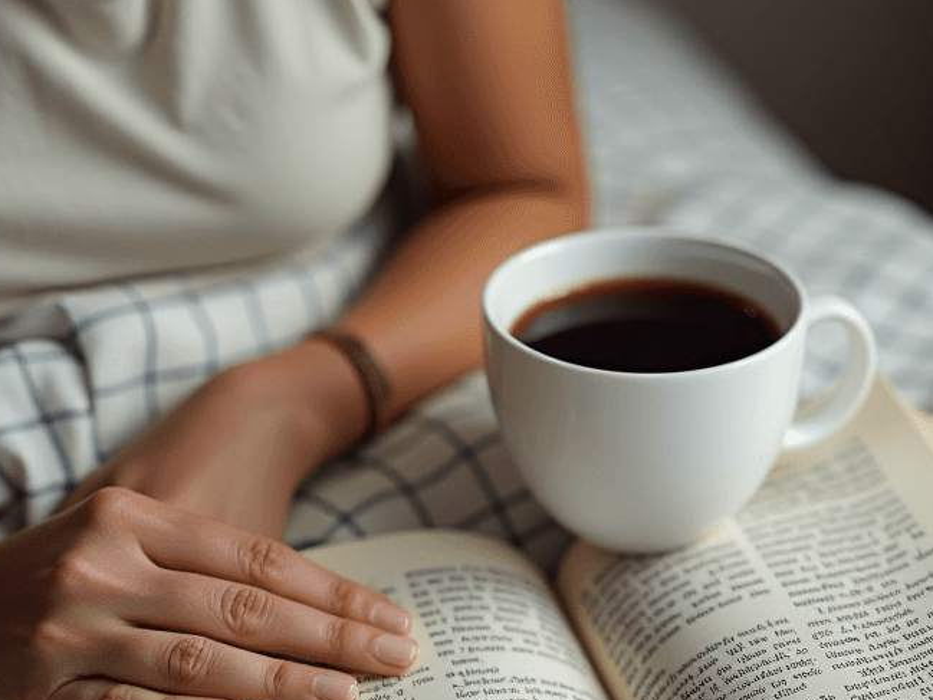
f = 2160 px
How wide must the gripper open to fit around the white ceramic mug near (667, 417)? Measure in cm. 11.0 cm.
length the mug rim near (639, 239) please
Measure in cm. 10.0 cm.
